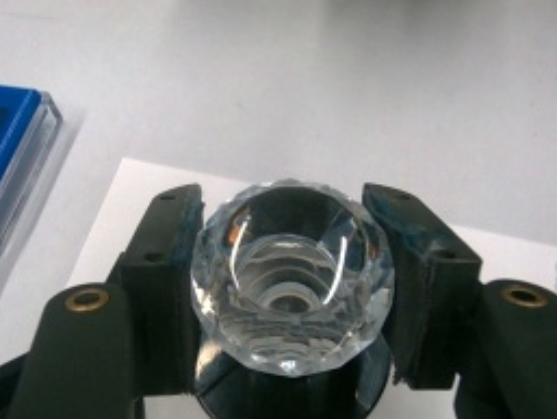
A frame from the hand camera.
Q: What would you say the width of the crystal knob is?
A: 1.5 inches
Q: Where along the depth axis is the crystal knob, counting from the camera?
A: 3.6 inches
